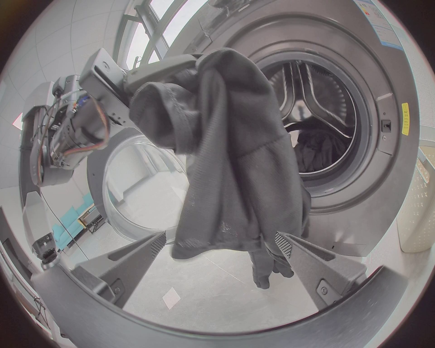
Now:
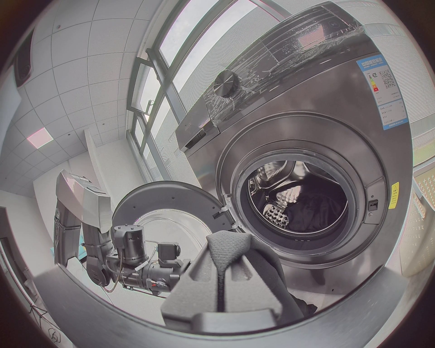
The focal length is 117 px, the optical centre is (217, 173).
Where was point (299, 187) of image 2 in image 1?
[298, 131]
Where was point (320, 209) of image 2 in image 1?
[322, 148]
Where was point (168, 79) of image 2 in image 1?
[158, 32]
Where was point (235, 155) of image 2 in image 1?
hidden
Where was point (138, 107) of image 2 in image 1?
[125, 67]
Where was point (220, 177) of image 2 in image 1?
hidden
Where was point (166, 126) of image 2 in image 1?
hidden
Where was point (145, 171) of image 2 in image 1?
hidden
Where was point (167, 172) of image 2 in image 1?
hidden
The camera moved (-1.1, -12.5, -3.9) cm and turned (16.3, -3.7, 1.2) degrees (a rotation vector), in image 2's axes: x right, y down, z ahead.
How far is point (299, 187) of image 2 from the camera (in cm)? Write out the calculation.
Match in image 1: (298, 131)
Lens distortion: too large to triangulate
Depth ≈ 46.4 cm
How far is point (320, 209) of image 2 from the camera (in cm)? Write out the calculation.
Match in image 1: (322, 148)
Lens distortion: too large to triangulate
Depth ≈ 30.9 cm
